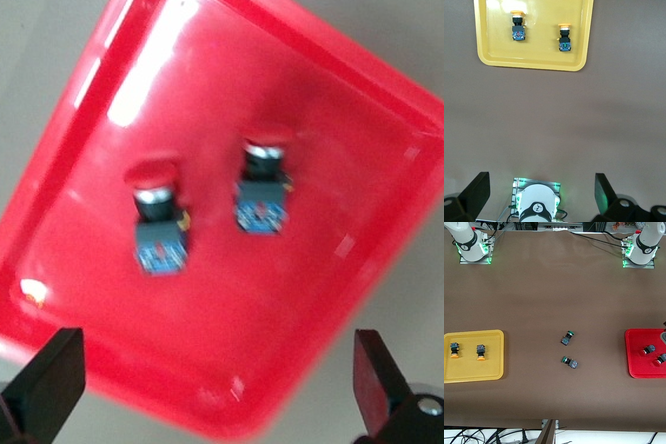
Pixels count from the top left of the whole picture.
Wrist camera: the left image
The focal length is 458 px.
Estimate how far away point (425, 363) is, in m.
0.412
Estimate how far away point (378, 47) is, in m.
0.332
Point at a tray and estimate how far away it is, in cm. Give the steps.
Location: (340, 267)
Edge pixels: (52, 117), (350, 316)
Apparent span = √((350 - 52)² + (316 - 117)²) = 358 px
Actual span ≈ 26.2 cm
Distance = focal length × actual span / apparent span = 458 × 26.2 / 358 = 33.5 cm
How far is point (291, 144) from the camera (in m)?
0.346
